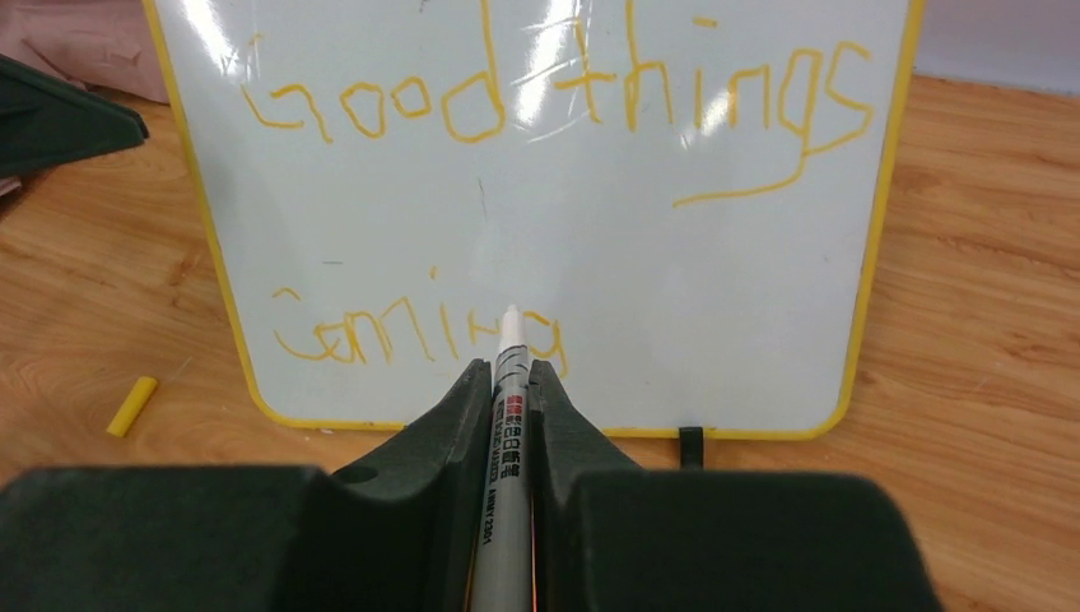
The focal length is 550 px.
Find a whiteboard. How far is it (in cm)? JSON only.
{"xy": [605, 165], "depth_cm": 26.1}
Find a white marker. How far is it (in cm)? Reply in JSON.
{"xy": [501, 566], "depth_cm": 8.6}
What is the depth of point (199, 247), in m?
0.461
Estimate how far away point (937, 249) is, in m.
0.396
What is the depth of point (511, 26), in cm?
24.3
